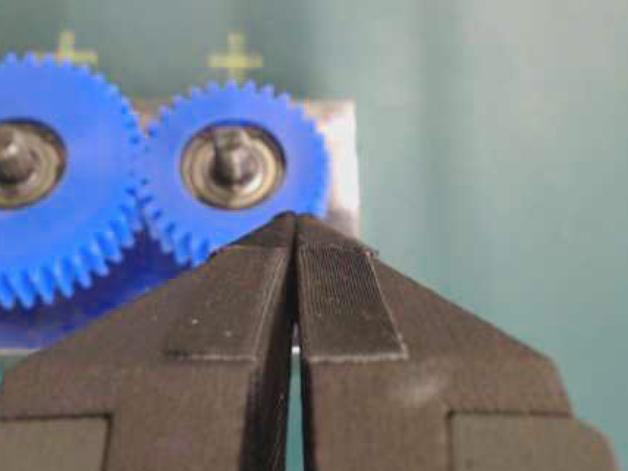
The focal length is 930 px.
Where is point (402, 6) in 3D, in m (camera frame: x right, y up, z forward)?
(0.035, 0.091, 0.369)

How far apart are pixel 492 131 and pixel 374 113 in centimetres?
4.4

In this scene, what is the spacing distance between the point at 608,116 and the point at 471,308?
97 millimetres

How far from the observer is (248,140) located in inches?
10.73

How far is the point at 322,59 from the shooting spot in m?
0.356

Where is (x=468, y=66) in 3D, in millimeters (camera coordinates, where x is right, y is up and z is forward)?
(60, 65, 357)

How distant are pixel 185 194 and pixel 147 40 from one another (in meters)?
0.113

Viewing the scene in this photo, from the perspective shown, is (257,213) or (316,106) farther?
(316,106)

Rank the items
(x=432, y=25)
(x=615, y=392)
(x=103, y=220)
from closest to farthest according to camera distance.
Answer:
1. (x=103, y=220)
2. (x=615, y=392)
3. (x=432, y=25)

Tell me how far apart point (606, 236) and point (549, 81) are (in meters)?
0.067

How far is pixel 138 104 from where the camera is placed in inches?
12.85

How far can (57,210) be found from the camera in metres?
0.263

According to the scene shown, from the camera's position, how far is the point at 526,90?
353 millimetres

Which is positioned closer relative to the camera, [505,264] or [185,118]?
[185,118]

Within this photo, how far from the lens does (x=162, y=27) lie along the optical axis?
14.17 inches

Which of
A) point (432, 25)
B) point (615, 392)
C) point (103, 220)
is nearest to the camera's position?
point (103, 220)

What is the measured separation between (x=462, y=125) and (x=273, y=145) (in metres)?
0.096

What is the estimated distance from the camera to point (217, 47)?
35.6cm

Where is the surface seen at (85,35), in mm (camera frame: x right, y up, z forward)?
(-88, 77, 357)

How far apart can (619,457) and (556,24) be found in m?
0.170

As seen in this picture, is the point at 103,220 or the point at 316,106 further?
the point at 316,106

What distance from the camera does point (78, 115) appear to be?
27.8 centimetres

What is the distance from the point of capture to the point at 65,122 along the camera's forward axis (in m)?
0.277
